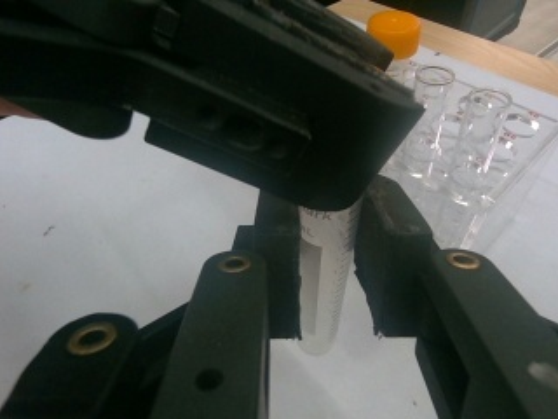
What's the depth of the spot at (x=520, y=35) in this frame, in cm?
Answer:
180.9 cm.
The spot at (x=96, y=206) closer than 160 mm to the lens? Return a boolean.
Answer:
False
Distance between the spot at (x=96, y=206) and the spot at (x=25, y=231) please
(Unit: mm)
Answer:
44 mm.
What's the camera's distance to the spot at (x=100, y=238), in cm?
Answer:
24.1 cm.
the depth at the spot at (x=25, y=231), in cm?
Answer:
24.9 cm.
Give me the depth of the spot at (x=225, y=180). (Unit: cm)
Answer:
27.0 cm.
